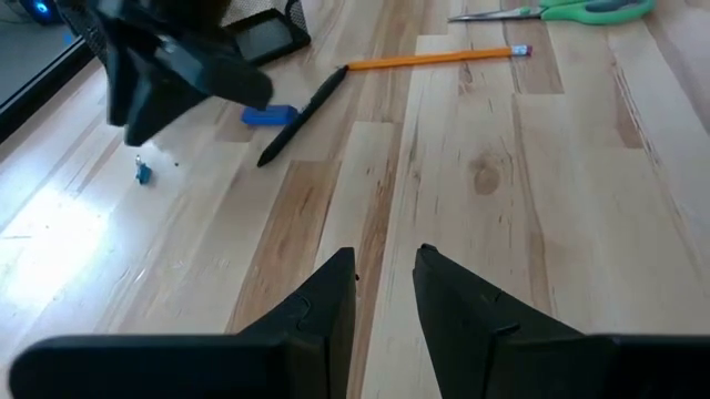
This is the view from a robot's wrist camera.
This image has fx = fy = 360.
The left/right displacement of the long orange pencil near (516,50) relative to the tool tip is 13.9cm right.
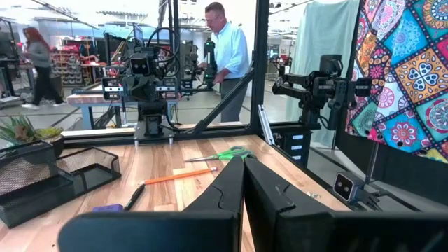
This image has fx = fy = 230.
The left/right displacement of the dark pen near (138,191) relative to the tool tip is 18.6cm left.
